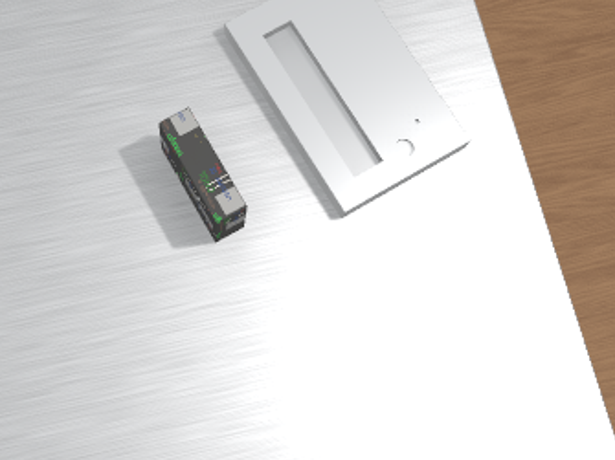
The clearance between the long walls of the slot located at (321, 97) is 1.3 in.
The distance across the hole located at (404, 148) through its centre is 0.7 in.
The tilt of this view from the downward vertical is 15 degrees.
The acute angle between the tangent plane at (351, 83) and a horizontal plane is 0 degrees.
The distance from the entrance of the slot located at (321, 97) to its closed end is 0.5 in.
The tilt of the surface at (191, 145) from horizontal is 0 degrees.
